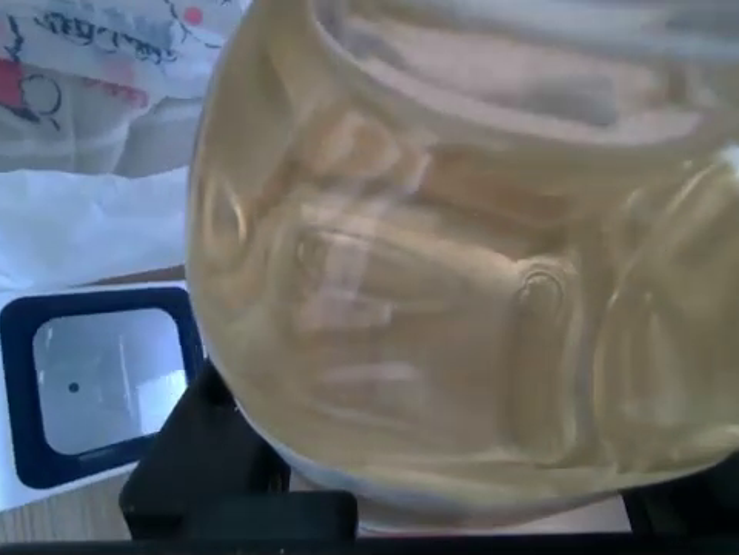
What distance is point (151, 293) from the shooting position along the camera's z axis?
0.273 m

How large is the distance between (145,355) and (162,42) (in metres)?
0.248

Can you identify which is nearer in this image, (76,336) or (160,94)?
(76,336)

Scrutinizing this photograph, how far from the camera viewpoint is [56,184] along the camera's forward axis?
236 mm

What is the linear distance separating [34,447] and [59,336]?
50 mm

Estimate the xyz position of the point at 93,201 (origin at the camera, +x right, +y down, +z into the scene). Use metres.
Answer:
(-0.137, -0.038, 0.249)

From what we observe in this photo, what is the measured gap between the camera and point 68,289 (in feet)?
0.809

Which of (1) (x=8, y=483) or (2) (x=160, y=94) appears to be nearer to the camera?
(1) (x=8, y=483)

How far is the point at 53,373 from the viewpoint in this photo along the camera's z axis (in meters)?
0.235

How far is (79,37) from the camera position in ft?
1.105

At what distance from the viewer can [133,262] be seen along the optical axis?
10.36 inches

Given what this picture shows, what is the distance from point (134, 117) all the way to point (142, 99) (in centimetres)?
1.7

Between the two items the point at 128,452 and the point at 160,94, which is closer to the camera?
the point at 128,452

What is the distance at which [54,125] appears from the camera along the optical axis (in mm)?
319

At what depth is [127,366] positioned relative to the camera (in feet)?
0.847

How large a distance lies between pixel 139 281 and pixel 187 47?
0.212m

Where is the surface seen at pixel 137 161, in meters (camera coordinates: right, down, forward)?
(-0.163, -0.082, 0.353)

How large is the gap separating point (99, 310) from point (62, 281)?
0.077 ft

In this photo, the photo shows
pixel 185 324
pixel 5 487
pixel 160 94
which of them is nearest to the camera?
pixel 5 487

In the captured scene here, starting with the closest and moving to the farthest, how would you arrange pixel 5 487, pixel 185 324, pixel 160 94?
1. pixel 5 487
2. pixel 185 324
3. pixel 160 94

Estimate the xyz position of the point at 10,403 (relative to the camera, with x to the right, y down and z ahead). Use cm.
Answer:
(-15.7, 5.5, 22.1)

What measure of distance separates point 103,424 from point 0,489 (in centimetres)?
4.5

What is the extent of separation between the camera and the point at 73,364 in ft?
0.793
